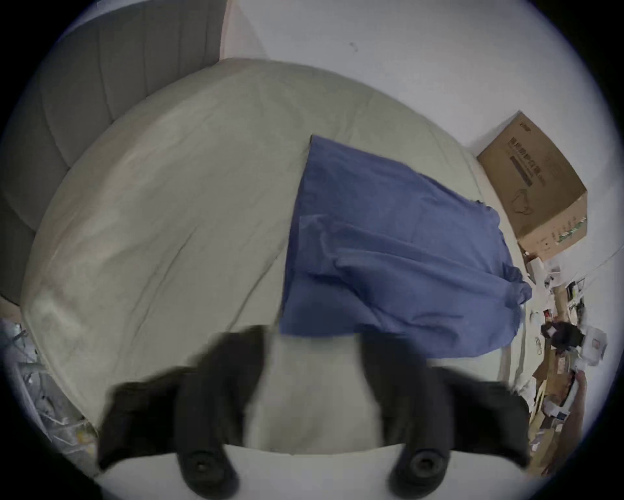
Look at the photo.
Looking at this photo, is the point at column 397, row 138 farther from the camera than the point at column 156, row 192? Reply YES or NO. YES
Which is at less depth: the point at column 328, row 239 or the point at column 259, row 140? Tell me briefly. The point at column 328, row 239 is the nearer one.
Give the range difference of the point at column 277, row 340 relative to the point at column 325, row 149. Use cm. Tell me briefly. Around -11.7 cm, I think.
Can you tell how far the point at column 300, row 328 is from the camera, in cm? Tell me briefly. 14.4 cm.
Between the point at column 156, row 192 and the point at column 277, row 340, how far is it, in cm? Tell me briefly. Straight line: 20.8 cm.
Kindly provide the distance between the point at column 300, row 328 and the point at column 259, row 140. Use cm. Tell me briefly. About 25.2 cm apart.
